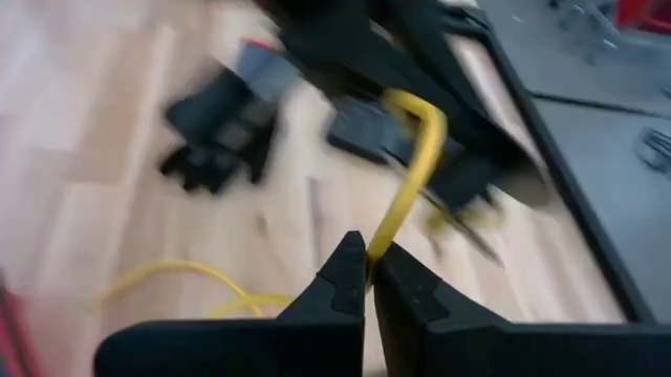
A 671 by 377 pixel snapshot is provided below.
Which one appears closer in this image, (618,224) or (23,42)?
(23,42)

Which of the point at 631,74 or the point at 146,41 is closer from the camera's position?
the point at 146,41

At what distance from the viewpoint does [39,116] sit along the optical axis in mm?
327

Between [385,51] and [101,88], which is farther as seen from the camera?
[101,88]

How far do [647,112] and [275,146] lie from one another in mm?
3028

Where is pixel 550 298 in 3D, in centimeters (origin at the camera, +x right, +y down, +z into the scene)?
(23.8, 12.0, 37.5)

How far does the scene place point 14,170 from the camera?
0.296 m

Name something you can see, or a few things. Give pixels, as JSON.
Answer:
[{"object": "cord", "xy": [425, 157]}]

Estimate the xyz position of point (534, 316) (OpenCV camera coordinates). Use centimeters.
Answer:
(20.9, 13.4, 35.8)

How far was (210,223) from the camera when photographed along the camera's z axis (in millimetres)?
318

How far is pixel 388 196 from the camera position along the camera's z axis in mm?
390

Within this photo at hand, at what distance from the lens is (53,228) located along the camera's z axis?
280mm

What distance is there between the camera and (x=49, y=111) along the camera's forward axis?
1.092ft

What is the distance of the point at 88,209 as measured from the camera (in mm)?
295

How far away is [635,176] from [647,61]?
1.587 metres

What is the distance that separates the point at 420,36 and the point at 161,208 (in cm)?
27.7

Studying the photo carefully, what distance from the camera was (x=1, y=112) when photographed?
12.58 inches

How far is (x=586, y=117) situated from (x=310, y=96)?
2.340 metres
